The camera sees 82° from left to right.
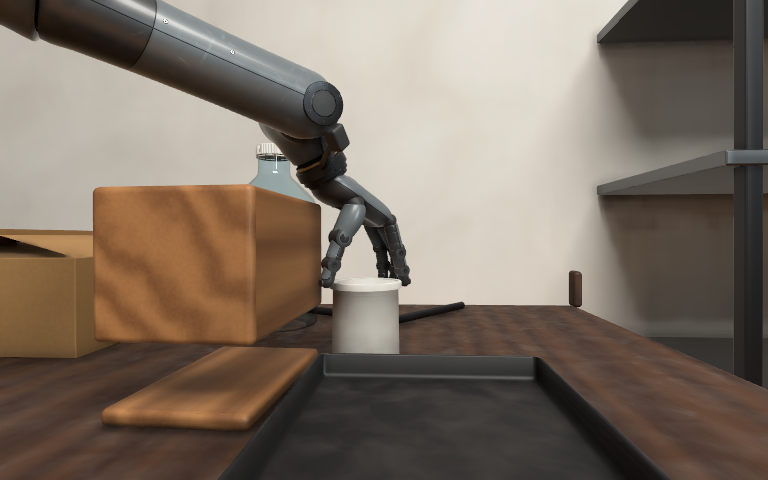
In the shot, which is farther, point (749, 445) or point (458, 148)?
point (458, 148)

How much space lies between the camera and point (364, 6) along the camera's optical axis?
4.262 ft

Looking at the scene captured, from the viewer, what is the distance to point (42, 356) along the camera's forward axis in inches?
22.77

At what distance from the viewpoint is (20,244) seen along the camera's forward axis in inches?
24.93

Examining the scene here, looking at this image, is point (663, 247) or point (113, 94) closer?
point (663, 247)

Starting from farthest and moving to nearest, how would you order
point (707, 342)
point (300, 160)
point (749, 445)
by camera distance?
point (707, 342) > point (300, 160) > point (749, 445)

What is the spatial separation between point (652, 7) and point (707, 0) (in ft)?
0.37

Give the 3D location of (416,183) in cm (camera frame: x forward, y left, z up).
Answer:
(129.2, -9.5, 16.5)

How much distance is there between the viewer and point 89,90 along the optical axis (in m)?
1.36

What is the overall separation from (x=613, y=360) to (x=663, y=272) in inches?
33.58

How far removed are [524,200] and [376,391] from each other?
0.97m

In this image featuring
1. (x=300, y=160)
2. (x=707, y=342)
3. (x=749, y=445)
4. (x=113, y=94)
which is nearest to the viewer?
(x=749, y=445)

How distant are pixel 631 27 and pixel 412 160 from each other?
2.186 ft

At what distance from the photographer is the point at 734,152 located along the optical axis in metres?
0.74

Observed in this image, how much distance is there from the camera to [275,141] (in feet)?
1.70

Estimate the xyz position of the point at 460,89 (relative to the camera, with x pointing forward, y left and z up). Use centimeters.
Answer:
(128.2, -22.2, 43.7)

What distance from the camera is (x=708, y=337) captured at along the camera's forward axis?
1241 mm

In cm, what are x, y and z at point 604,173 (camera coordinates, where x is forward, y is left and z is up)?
(125.7, -62.7, 18.9)

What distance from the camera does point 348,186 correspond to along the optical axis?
53.8 cm

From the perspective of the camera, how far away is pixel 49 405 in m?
0.41

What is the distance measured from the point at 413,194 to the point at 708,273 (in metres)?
0.86

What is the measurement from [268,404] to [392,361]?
141mm

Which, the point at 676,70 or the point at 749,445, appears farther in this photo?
the point at 676,70
